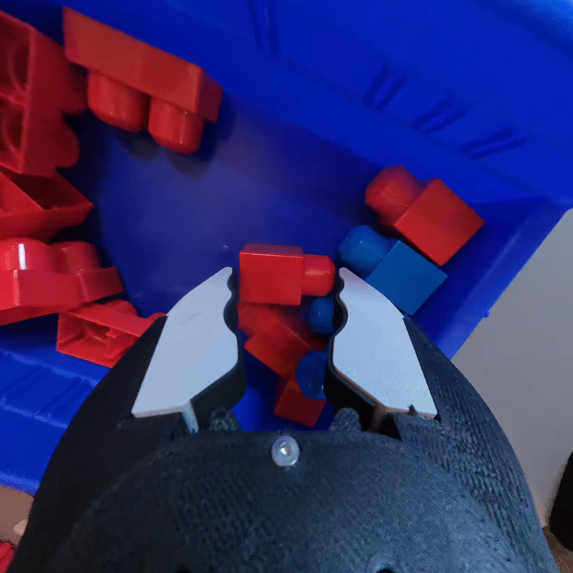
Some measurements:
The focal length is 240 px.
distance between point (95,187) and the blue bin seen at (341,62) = 0.164 metres
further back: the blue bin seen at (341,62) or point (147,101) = point (147,101)
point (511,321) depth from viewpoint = 0.182 metres
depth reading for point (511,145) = 0.089 metres
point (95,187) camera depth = 0.160 metres
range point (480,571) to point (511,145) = 0.121 metres
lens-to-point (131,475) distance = 0.046 metres
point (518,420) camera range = 0.212 metres
